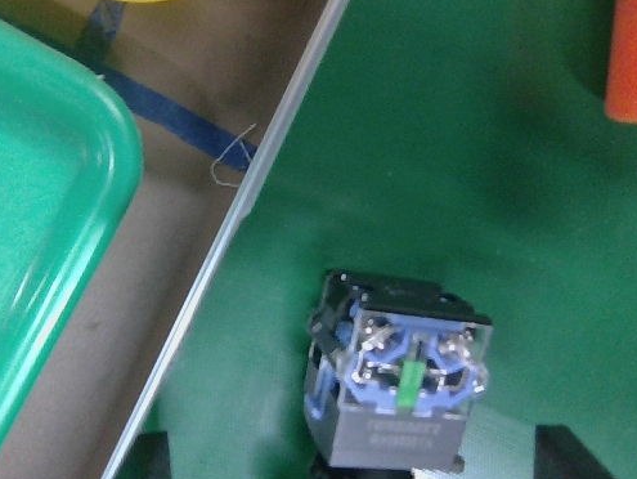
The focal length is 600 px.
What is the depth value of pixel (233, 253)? 0.149 metres
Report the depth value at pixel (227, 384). 0.156 metres
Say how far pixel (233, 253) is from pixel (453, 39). 0.075 metres
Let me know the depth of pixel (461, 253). 0.158 metres
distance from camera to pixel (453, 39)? 0.145 metres
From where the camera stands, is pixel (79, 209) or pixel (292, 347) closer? pixel (292, 347)
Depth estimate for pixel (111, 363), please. 0.222 metres
